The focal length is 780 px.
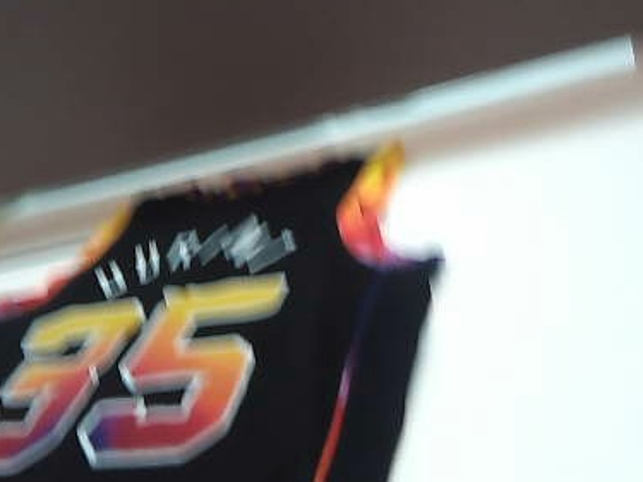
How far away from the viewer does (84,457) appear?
1.496 feet

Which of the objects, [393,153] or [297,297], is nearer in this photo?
[297,297]

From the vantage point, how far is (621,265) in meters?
0.45

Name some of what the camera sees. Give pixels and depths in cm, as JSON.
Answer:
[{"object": "jersey", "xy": [143, 414], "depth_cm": 47.5}]

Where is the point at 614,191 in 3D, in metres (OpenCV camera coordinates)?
(0.195, -0.033, 0.525)

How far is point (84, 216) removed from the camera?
0.83 m

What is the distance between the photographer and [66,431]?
0.49 m

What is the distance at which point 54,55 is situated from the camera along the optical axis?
2.543 feet

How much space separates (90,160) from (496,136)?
0.44m

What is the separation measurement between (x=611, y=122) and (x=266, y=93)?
1.058 feet

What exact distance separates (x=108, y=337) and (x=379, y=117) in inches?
14.36

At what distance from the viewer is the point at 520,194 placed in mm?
563

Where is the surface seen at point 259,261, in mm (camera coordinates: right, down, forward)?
(-48, 16, 602)

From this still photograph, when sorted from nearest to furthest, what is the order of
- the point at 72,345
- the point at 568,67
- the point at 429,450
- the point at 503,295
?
the point at 429,450 → the point at 503,295 → the point at 72,345 → the point at 568,67

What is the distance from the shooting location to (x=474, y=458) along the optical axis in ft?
1.19

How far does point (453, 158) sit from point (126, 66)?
0.34 m

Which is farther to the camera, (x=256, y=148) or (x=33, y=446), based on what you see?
(x=256, y=148)

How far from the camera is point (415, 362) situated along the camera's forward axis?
0.44 meters
